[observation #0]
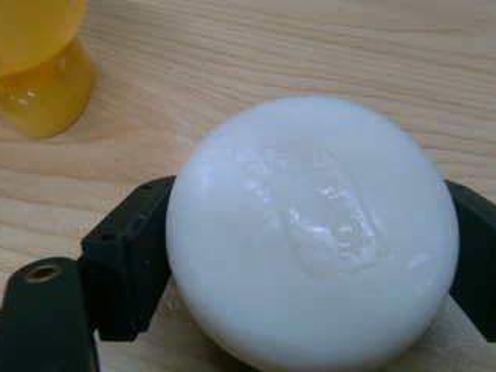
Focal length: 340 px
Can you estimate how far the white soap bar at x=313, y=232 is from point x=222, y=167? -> Somewhere around 2.3 cm.
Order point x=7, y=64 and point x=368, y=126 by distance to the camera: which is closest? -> That's point x=368, y=126.
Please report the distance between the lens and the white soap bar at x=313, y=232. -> Somewhere near 6.0 cm.
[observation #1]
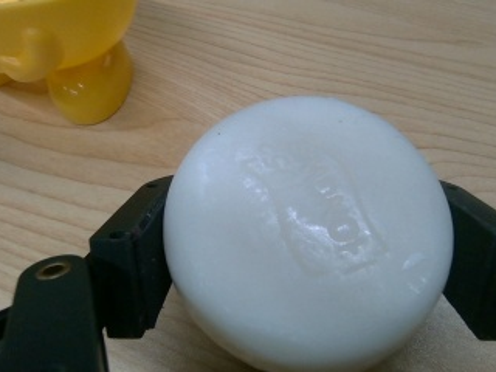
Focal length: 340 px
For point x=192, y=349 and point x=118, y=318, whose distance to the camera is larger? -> My answer is point x=192, y=349.
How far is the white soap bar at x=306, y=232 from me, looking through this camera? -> That's 6.0 cm.
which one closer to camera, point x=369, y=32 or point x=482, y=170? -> Point x=482, y=170 is in front.
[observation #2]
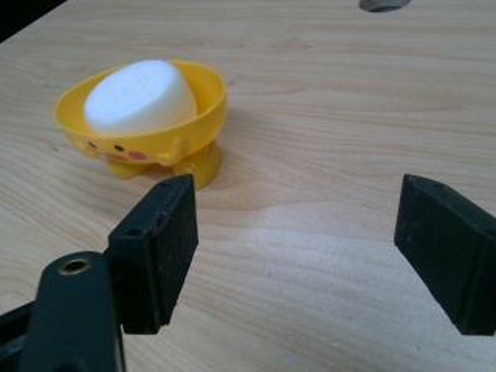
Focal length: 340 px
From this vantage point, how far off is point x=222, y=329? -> 16.4 cm.
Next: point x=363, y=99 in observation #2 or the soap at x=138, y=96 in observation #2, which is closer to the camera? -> The soap at x=138, y=96 in observation #2 is in front.
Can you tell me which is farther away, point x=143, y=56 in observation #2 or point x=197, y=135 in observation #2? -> point x=143, y=56 in observation #2
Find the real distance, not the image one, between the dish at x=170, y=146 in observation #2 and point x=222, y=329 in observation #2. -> roughly 10.0 cm
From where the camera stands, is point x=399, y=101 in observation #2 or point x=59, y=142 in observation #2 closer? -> Point x=399, y=101 in observation #2 is closer.
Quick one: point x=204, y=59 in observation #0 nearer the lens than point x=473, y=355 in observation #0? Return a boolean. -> False
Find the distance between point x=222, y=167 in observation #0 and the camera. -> About 6.9 cm from the camera.
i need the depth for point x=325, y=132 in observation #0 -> 6.8 cm from the camera.
